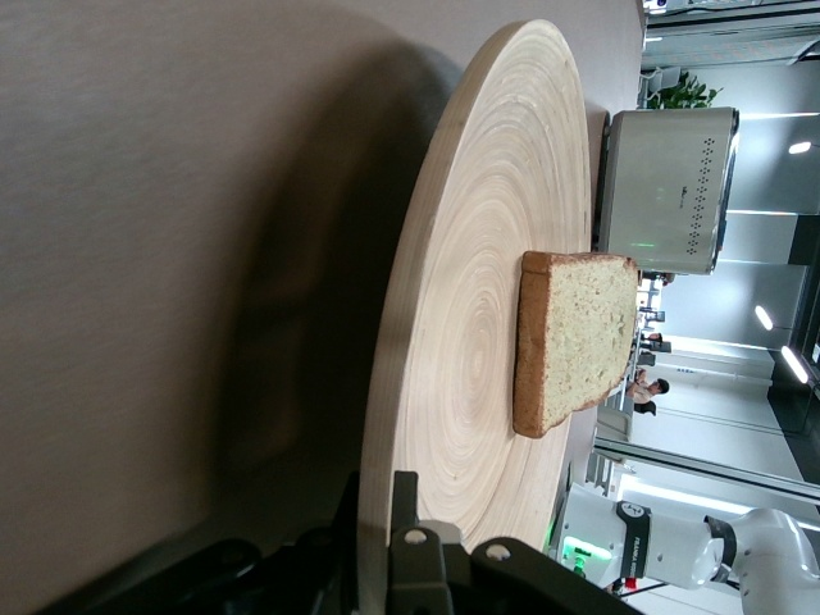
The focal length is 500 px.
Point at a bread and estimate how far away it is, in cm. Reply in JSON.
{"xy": [577, 340], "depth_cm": 32.2}
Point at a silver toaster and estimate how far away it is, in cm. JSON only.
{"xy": [666, 192], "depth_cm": 72.2}
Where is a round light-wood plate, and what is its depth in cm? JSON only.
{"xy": [474, 359], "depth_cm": 25.1}
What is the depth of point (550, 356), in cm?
30.1
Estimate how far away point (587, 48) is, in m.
0.526
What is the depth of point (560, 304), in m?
0.299
